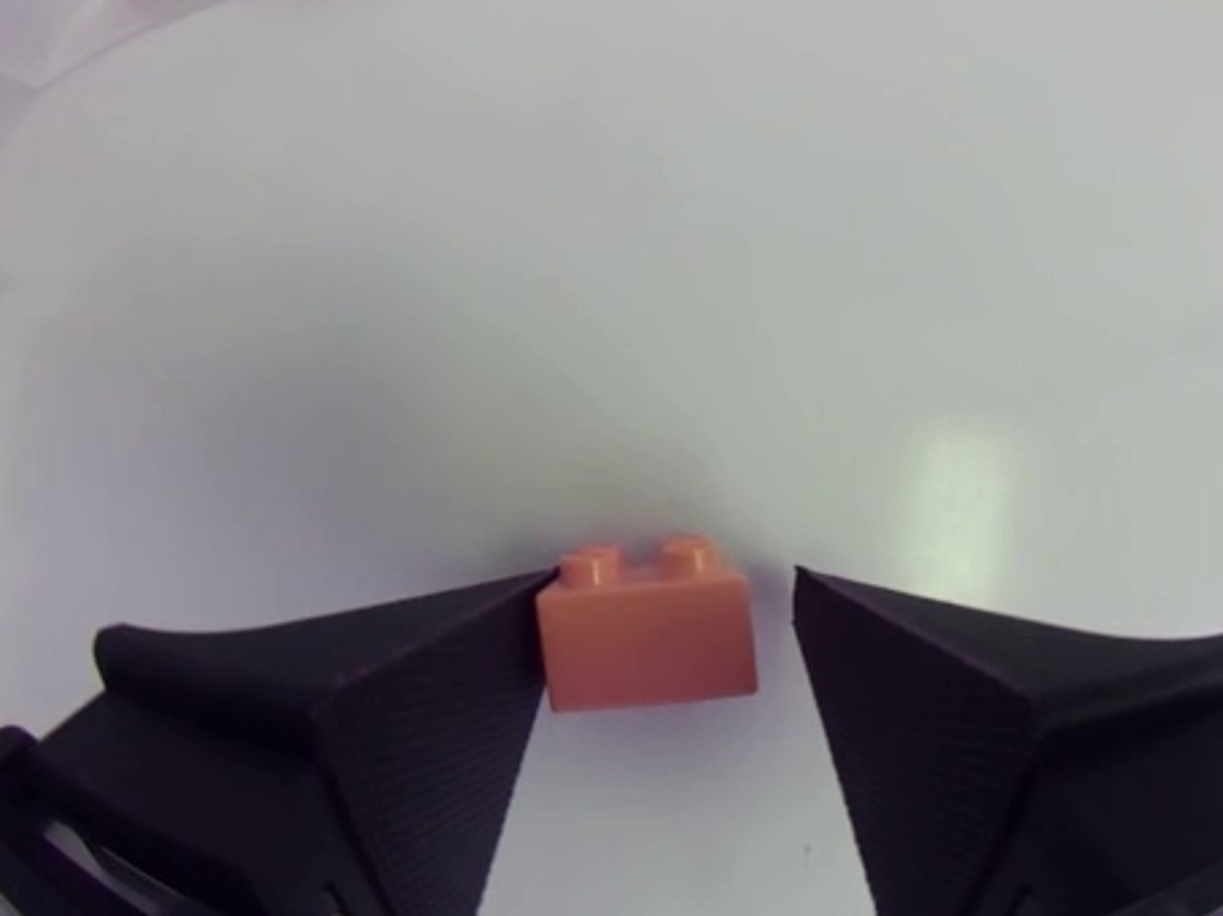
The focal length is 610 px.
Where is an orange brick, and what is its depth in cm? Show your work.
Location: (650, 631)
Endpoints: (540, 634), (752, 612)
Size in the image = √((752 − 540)² + (634 − 612)²) = 213 px
Actual size ≈ 3.6 cm
Depth = focal length × actual size ÷ size in the image = 610 × 3.6 ÷ 213 = 10.3 cm
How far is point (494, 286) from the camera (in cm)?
12.1
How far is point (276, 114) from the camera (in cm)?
12.3
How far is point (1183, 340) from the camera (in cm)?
12.9
